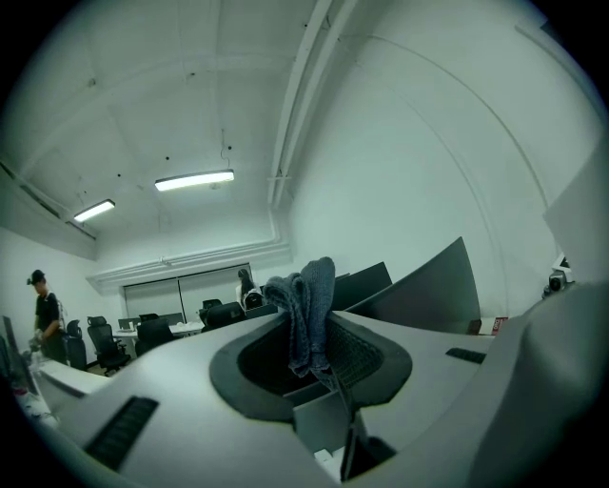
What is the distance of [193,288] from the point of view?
2.595 meters

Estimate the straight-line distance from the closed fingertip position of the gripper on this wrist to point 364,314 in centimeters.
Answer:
9.9

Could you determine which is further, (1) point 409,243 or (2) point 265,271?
(2) point 265,271

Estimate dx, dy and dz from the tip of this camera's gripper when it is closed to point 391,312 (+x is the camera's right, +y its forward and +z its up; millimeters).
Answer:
(118, 70, -48)

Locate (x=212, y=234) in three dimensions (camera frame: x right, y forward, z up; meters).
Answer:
(-2.014, 2.798, 0.174)

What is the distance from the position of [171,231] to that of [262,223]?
6.808 feet

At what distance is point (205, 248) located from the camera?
267.7 cm

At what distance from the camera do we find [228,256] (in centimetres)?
289.5

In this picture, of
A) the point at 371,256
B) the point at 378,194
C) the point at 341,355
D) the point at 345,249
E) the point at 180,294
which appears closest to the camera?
the point at 341,355

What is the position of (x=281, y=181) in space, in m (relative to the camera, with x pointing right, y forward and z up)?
(-0.426, 2.370, 1.070)

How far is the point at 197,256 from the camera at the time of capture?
8.295 feet

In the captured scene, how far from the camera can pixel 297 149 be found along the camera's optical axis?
2.164m

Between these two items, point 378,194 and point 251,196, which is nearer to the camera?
point 378,194

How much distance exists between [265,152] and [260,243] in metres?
1.760

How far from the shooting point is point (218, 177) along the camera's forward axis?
175.4 centimetres

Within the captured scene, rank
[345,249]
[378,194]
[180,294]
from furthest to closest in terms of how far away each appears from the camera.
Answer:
[180,294]
[345,249]
[378,194]

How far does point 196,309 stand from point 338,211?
3.370 meters

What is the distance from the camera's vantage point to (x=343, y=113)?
1.123m

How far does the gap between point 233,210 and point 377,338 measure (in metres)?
3.595

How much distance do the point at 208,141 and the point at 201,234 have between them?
189.4cm

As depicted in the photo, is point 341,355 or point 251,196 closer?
point 341,355

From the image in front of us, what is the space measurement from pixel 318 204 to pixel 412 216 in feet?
4.355

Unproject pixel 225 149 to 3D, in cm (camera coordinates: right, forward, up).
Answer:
(-130.1, 192.8, 153.4)

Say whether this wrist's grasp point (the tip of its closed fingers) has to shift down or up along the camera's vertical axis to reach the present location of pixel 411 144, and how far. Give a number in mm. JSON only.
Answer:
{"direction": "up", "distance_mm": 668}

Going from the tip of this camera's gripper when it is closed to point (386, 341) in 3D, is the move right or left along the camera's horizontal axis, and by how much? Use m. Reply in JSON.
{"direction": "right", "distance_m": 0.034}

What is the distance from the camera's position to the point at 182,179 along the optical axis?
4.938ft

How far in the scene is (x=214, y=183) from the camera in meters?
1.986
